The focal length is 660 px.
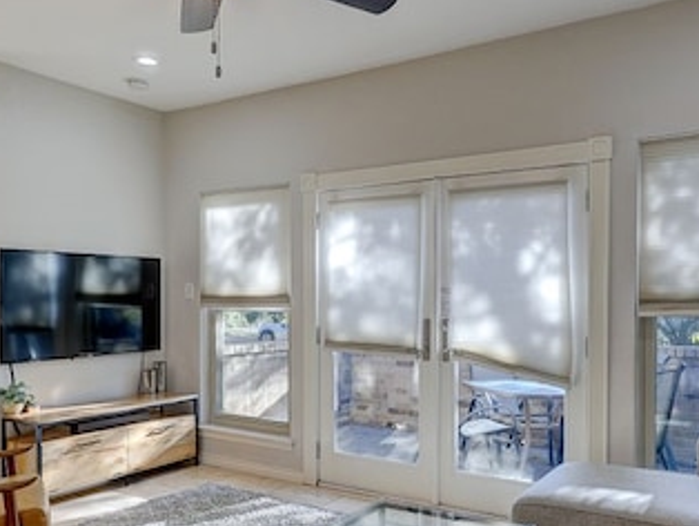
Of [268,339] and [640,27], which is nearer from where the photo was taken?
[640,27]

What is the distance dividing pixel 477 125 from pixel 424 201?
1.76 feet

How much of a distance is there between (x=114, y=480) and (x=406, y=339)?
2230 mm

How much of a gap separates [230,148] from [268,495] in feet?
8.18

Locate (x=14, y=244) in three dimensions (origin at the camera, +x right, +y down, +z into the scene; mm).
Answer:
(-2129, -108, 4259)

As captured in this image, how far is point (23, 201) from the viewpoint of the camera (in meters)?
4.33

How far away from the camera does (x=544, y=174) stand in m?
3.65

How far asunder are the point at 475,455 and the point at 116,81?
11.2 ft

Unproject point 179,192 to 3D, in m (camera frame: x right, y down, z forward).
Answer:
(-1.33, -0.53, 5.24)

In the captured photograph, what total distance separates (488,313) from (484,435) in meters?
0.73

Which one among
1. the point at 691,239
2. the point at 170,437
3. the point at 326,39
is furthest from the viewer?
the point at 170,437

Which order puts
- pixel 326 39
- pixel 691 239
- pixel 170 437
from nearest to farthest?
pixel 691 239 → pixel 326 39 → pixel 170 437

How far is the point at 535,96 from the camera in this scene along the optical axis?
12.2ft

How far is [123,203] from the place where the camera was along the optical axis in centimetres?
499

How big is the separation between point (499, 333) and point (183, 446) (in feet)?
8.35

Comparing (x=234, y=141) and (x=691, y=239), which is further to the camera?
(x=234, y=141)

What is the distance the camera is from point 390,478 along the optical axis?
411 centimetres

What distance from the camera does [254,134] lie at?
4836 millimetres

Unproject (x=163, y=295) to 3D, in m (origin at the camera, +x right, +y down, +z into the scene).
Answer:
(-1.47, 0.27, 5.26)

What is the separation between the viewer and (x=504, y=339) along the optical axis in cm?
371

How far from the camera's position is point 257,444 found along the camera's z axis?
4698mm

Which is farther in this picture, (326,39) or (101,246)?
(101,246)

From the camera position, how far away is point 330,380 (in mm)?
4401
